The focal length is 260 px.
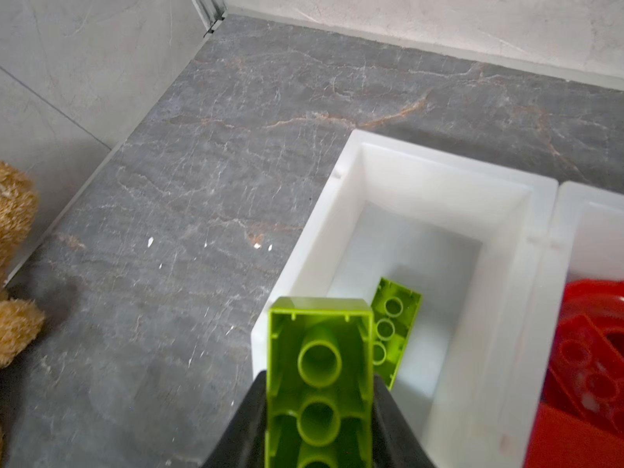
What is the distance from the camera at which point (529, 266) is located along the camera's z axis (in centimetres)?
12.5

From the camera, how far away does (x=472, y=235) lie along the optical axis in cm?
20.2

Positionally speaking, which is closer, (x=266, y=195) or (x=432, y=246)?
(x=432, y=246)

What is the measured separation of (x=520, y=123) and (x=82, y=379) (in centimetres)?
46.8

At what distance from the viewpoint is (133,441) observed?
0.225 m

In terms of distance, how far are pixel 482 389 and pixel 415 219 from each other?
0.134 meters

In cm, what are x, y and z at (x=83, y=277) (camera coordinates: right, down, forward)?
(-25.5, 4.6, 30.2)

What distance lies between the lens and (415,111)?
26.6 centimetres

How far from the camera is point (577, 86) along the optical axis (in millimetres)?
232

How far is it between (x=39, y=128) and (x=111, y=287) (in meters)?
0.251

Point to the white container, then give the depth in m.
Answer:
(438, 162), 0.157 m

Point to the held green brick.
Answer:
[318,381]

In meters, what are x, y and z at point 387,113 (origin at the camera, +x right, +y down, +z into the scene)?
(0.079, -0.119, 0.274)

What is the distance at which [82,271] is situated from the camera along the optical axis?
1.002ft

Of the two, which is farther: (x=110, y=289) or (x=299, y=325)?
(x=110, y=289)

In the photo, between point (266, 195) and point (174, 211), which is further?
point (174, 211)

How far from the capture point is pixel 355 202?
0.207 m

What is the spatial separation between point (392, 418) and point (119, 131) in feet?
1.751

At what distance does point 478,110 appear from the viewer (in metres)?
0.249
